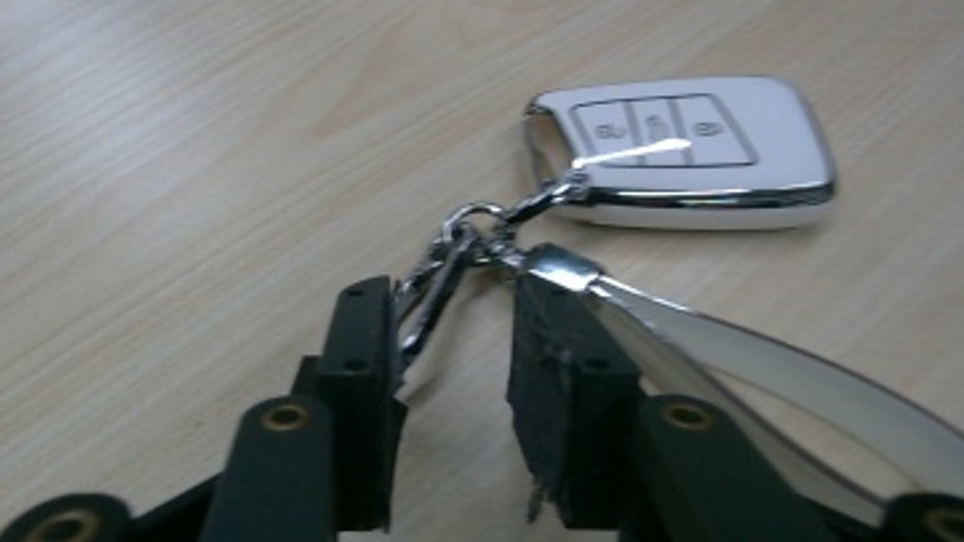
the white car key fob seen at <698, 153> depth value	12.9 cm
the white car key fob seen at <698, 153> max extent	6.4 cm
